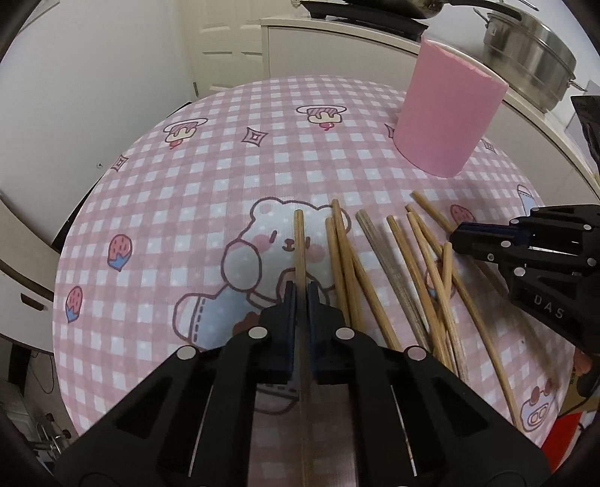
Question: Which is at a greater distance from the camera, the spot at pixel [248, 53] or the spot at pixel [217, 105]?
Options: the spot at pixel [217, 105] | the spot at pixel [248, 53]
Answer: the spot at pixel [248, 53]

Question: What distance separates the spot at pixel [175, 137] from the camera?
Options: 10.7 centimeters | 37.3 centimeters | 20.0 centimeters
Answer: 20.0 centimeters

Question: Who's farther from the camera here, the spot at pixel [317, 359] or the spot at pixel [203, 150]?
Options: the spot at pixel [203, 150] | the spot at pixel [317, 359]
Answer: the spot at pixel [203, 150]

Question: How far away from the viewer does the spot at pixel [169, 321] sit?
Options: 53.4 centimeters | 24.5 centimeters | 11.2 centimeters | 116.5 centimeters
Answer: 11.2 centimeters

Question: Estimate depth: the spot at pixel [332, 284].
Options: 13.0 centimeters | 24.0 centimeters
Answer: 13.0 centimeters

